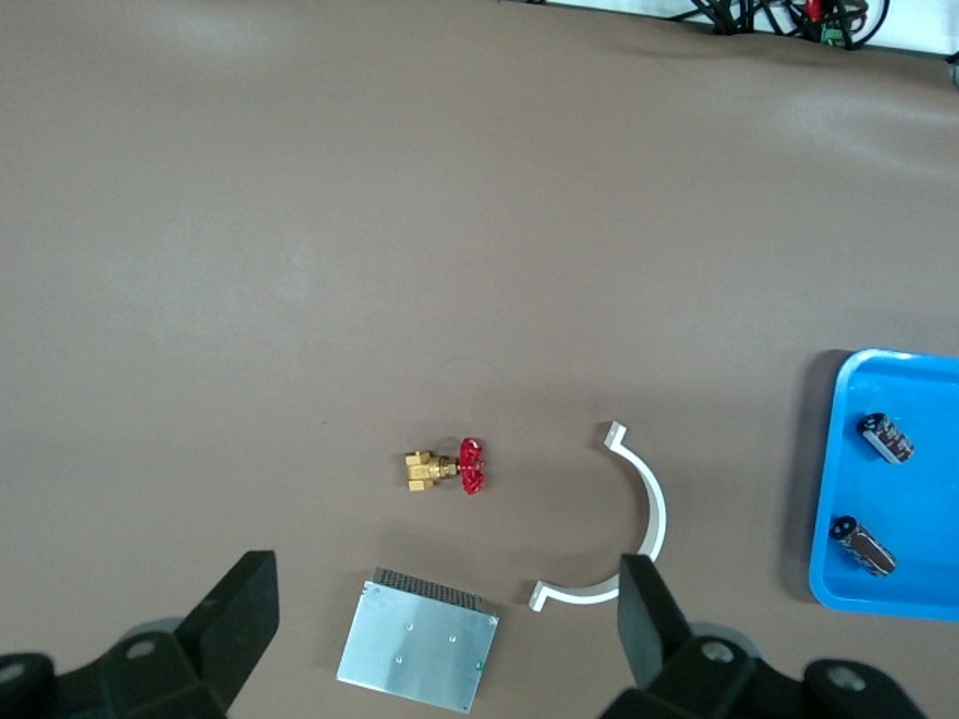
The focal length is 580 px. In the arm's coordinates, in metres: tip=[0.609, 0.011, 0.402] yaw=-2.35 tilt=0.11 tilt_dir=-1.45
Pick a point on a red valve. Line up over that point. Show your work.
Red valve: pixel (471, 450)
Where the gripper would land: (446, 429)
Gap right in the image ≈ 0.023 m
Gap up in the image ≈ -0.015 m
Image right, in the arm's axes = (cos(yaw), sin(yaw)) = (cos(-2.35), sin(-2.35)) = (-0.703, -0.711)
Image up, in the arm's axes = (-sin(yaw), cos(yaw)) = (0.711, -0.703)
Move = gap right × image right + gap up × image up = 0.023 × (-0.703, -0.711) + (-0.015) × (0.711, -0.703) = (-0.027, -0.006) m
Goal = tip + move = (0.609, 0.011) + (-0.027, -0.006) = (0.582, 0.005) m
Distance to move = √((-0.027)² + (-0.006)²) = 0.028 m
Already lined up (within 0.02 m)? 0.028 ≥ 0.02, so no
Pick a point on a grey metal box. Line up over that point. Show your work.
Grey metal box: pixel (421, 635)
Where the gripper would land: (446, 429)
Gap right in the image ≈ -0.025 m
Gap up in the image ≈ -0.187 m
Image right, in the arm's axes = (cos(yaw), sin(yaw)) = (cos(-2.35), sin(-2.35)) = (-0.703, -0.711)
Image up, in the arm's axes = (-sin(yaw), cos(yaw)) = (0.711, -0.703)
Move = gap right × image right + gap up × image up = -0.025 × (-0.703, -0.711) + (-0.187) × (0.711, -0.703) = (-0.115, 0.149) m
Goal = tip + move = (0.609, 0.011) + (-0.115, 0.149) = (0.494, 0.160) m
Distance to move = √((-0.115)² + 0.149²) = 0.188 m
Already lined up (within 0.02 m)? 0.188 ≥ 0.02, so no
